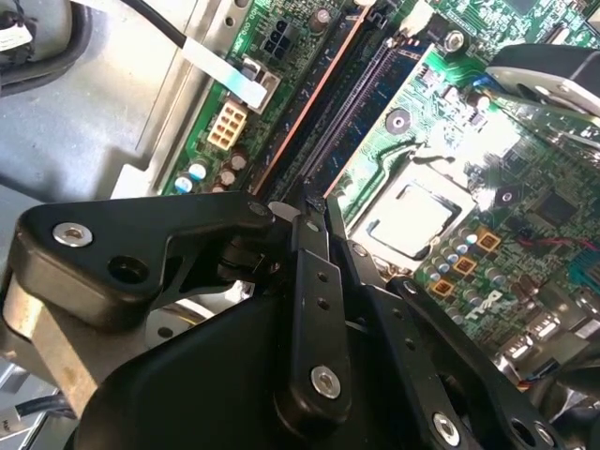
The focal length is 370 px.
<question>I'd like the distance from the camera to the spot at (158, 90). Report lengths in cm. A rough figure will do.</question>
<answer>Close to 18 cm.</answer>
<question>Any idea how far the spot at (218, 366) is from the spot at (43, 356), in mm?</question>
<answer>~32 mm</answer>
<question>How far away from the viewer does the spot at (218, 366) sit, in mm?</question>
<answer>65 mm from the camera.</answer>
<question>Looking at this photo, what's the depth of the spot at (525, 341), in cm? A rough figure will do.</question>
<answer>Somewhere near 24 cm.</answer>
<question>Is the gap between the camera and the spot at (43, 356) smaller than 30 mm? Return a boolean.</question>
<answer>False</answer>
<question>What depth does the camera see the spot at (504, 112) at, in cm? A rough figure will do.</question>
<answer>Estimated at 17 cm.</answer>
